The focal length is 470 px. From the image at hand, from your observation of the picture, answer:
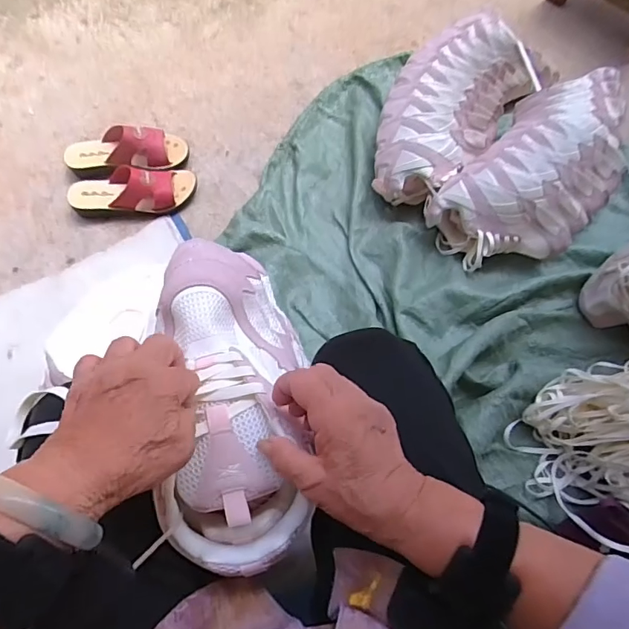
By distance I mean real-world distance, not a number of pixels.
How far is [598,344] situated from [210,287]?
0.761 meters

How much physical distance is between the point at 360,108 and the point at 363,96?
38mm

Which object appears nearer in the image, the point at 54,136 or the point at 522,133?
the point at 522,133

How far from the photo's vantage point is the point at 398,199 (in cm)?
90.8

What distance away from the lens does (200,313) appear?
374mm

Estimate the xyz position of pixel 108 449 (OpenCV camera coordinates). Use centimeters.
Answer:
(-10.7, 7.0, 24.5)

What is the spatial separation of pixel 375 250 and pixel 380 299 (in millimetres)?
98

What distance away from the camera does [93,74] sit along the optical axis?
1073 mm

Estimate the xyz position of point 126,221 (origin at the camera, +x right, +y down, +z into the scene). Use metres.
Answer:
(-0.360, -0.178, 0.906)

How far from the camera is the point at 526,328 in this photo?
0.828m

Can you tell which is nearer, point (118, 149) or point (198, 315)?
point (198, 315)

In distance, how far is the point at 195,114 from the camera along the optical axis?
104.0 centimetres

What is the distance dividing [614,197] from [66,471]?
3.525ft

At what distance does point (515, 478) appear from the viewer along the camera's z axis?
0.757 m

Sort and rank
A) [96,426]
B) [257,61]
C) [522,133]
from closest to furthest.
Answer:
[96,426] → [522,133] → [257,61]

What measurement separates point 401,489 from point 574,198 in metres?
0.780

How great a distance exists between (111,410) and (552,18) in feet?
4.878

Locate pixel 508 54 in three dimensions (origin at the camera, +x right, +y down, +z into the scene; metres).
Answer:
(0.387, -0.517, 0.954)

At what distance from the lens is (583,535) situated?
0.672 metres

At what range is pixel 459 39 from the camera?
0.950 m

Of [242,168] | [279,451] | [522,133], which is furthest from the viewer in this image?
[242,168]

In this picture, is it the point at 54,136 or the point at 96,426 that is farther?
the point at 54,136

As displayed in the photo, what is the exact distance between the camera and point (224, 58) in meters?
1.108
